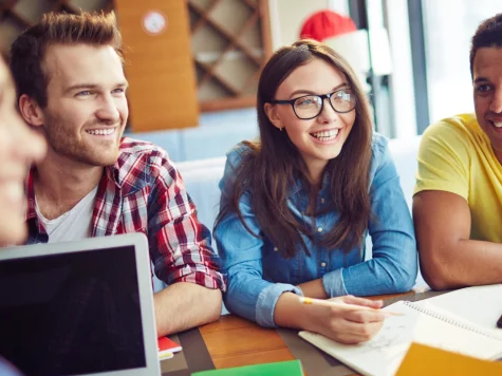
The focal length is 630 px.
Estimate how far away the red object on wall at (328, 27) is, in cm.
260.5
